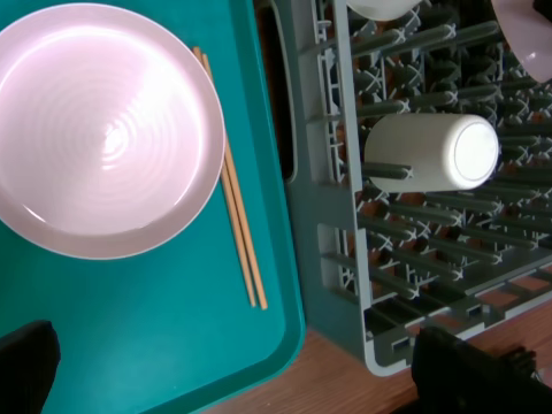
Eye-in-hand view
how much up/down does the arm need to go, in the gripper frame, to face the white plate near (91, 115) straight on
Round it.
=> 1 centimetre up relative to the gripper axis.
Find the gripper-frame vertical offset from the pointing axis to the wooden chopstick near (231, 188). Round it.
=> You'd move 6 centimetres down.
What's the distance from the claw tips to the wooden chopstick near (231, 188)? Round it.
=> 25 centimetres away.
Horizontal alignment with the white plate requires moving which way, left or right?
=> Easy: left.
